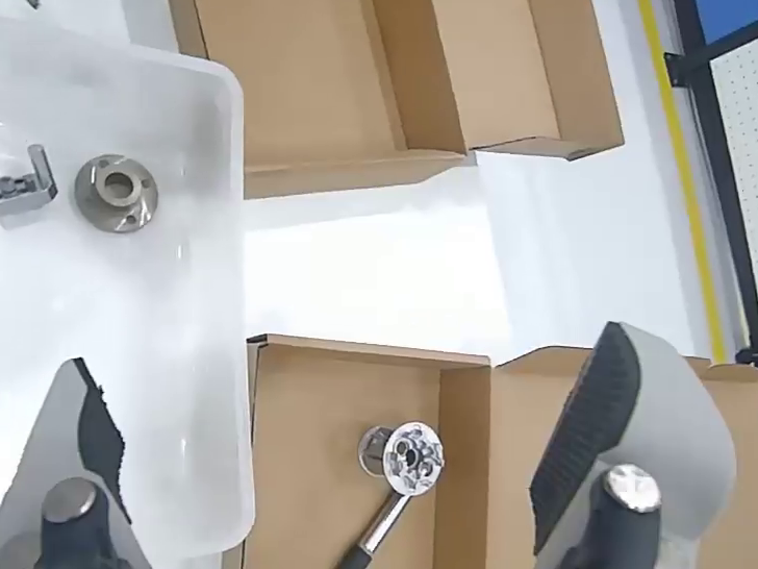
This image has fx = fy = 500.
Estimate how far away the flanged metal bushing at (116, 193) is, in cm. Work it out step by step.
True size ≈ 5.5 cm
Opposite edges: (116, 154), (116, 232)
Apparent size = 232 - 154 = 78 px
Depth = focal length · true size / apparent size = 500 · 5.5 / 78 = 35.3 cm
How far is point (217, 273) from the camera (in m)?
0.35
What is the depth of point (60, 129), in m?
0.34
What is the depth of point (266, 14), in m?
0.43
